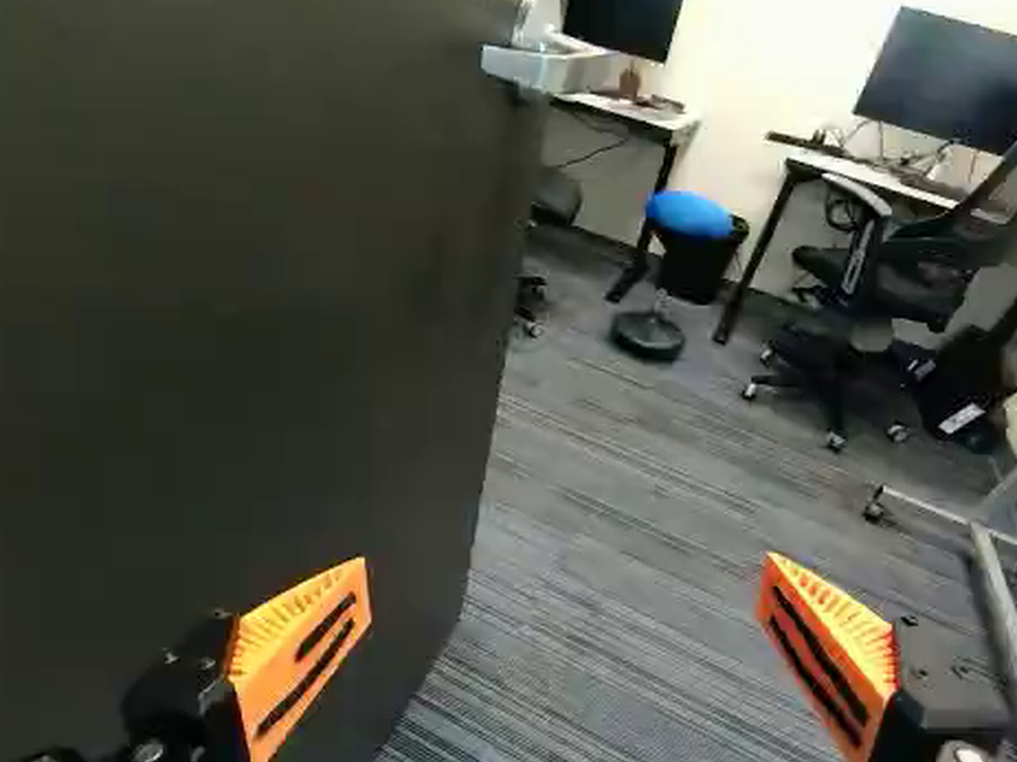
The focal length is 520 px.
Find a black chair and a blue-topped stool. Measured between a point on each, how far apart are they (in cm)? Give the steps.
Black chair: pixel (895, 262), depth ≈ 164.7 cm
Blue-topped stool: pixel (690, 216), depth ≈ 176.9 cm
Difference across the image ≈ 65.1 cm
Depth difference = 176.9 − 164.7 = 12.2 cm
Straight-line distance = √(difference across the image² + depth difference²) = √(65.1² + 12.2²) = 66.2 cm
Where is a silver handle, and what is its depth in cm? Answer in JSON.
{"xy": [545, 58], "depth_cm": 36.1}
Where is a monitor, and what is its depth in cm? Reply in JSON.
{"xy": [963, 75], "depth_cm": 179.0}
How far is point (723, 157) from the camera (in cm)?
247.9
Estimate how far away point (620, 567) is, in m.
1.312
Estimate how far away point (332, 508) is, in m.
0.407
